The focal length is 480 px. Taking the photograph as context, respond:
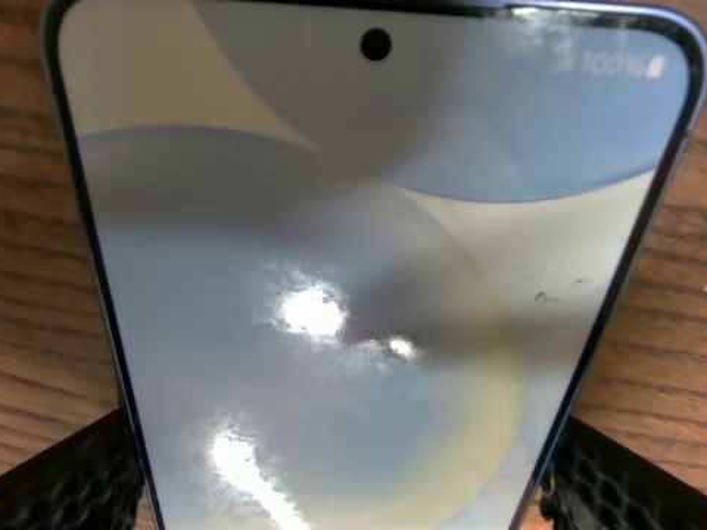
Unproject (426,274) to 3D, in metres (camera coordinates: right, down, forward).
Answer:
(0.010, 0.001, 0.068)

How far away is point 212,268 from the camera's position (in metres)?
0.067

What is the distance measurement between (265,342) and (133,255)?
2.3 centimetres

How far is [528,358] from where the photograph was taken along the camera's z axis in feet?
0.245

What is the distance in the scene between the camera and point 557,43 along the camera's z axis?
0.174 ft

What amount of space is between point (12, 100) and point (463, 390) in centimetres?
7.8

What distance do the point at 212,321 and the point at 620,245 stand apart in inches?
2.32

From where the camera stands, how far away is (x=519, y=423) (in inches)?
3.21

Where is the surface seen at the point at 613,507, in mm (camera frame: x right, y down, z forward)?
(41, 38, 75)

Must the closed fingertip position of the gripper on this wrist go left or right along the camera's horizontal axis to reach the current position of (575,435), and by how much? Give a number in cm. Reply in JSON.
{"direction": "right", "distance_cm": 4.2}

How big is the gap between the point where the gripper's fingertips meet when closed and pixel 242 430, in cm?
2.2

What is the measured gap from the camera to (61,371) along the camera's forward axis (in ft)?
0.289

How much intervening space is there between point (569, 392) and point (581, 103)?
0.152 feet

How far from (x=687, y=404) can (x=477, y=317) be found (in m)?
0.054

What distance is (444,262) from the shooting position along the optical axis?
0.067m

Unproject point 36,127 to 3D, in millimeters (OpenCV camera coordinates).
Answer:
(-44, -19, 65)

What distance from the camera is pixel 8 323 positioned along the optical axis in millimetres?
82

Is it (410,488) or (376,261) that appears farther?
(410,488)

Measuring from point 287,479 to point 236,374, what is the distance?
0.086ft

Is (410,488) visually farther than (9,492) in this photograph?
Yes

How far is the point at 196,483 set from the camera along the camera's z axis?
89 millimetres

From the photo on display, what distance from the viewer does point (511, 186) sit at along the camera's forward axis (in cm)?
6.1

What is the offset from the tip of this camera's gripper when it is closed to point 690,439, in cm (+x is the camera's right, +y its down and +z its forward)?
(7.0, 0.1, 0.2)
